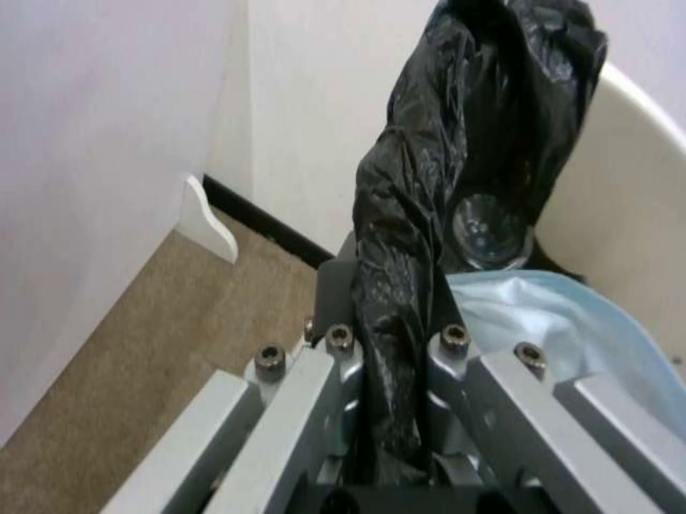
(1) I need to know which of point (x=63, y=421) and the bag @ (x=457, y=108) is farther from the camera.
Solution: Point (x=63, y=421) sits farther back.
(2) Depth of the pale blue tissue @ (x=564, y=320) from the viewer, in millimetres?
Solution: That's 155 millimetres.
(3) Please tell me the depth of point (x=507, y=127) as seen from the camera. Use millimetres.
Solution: Roughly 149 millimetres.
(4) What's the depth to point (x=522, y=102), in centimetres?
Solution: Approximately 14.3 centimetres.
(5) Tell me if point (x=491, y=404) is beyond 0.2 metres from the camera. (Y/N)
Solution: N.
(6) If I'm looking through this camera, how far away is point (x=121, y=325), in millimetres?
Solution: Its depth is about 581 millimetres.
